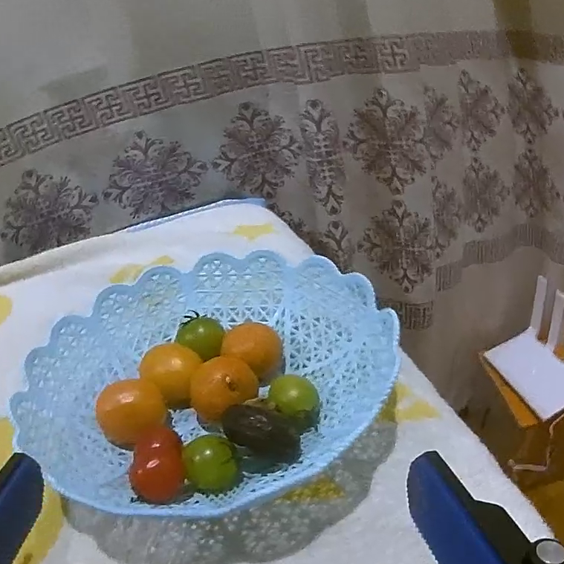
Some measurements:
If I stand where the camera is, which way do I move my hand to go from the small red tomato at 157,475 to the dark wrinkled fruit at 256,428, left or right?
=> Right
If an object sitting exactly at the photo's centre swapped places with the small red tomato at 157,475, which way would the small red tomato at 157,475 move, left or right?
=> Right
